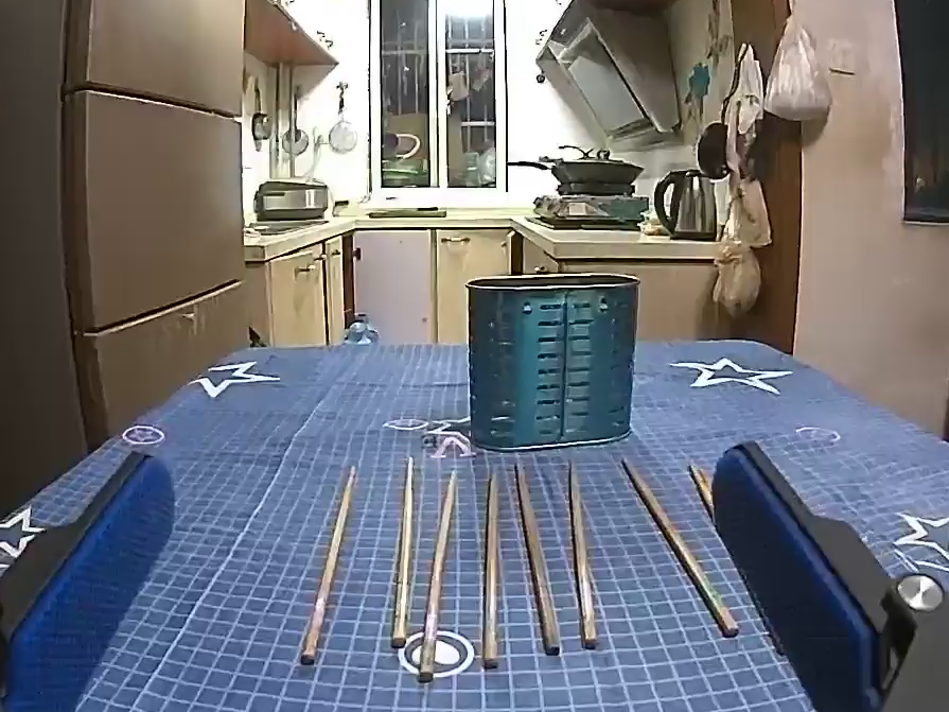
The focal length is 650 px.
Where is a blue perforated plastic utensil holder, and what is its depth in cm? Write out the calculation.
Location: (549, 337)
Edges: (468, 363), (632, 359)
Span in pixels = sqrt((632 - 468)**2 + (363 - 359)**2) = 164 px
Real span ~ 14.1 cm
Depth = focal length * real span / span in pixels = 650 * 14.1 / 164 = 55.9 cm
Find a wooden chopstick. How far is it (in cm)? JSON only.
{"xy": [708, 596], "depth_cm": 30.4}
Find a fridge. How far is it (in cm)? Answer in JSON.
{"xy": [90, 204], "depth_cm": 82.1}
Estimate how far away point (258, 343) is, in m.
1.800
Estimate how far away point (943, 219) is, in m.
1.438
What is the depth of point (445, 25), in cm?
363.4
